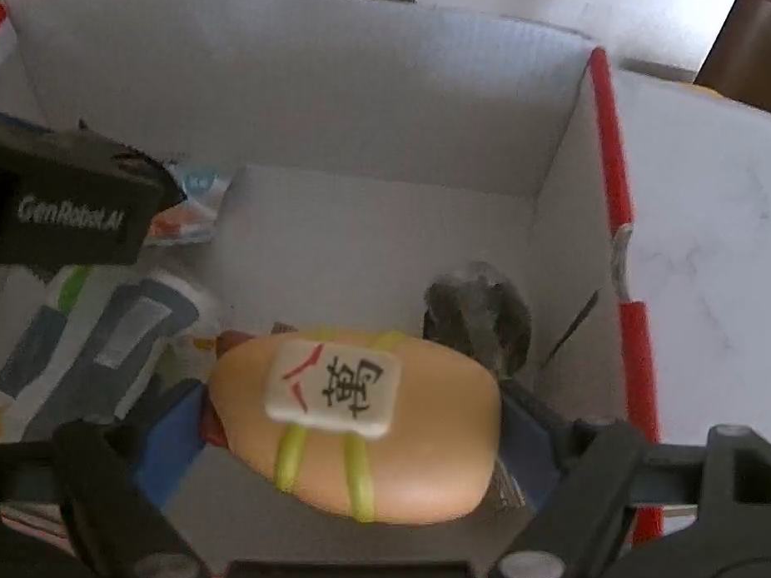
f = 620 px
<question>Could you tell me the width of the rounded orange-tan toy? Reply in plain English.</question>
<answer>The span of the rounded orange-tan toy from edge to edge is 3.8cm.</answer>
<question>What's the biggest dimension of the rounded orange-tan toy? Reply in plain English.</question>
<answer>The true length of the rounded orange-tan toy, not its pixel size, is 5.6cm.</answer>
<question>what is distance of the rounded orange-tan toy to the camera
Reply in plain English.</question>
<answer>From the viewpoint of this photo, the rounded orange-tan toy is 11.4cm away.</answer>
